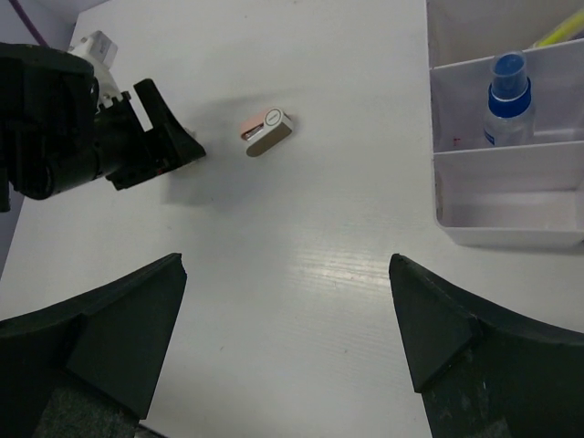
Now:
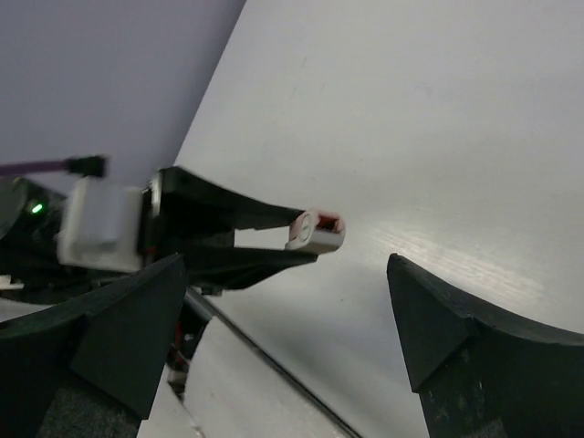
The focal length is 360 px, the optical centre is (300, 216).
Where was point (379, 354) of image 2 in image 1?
[268, 394]
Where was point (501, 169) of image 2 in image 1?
[336, 184]
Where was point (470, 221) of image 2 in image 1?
[321, 237]
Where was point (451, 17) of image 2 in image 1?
[267, 55]
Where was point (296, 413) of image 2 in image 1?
out of view
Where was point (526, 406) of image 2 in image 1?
on the gripper
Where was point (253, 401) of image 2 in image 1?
out of view
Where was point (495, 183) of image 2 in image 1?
[334, 198]
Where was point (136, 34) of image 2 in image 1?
out of view
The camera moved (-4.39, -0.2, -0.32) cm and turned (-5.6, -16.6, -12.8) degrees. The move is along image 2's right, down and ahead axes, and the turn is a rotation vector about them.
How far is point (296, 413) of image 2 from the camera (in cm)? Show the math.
Same point in image 1: out of view, so can't triangulate
Depth: about 41.3 cm
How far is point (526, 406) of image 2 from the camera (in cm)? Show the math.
Same point in image 1: it moves with the camera, so can't triangulate
Depth: about 6.0 cm
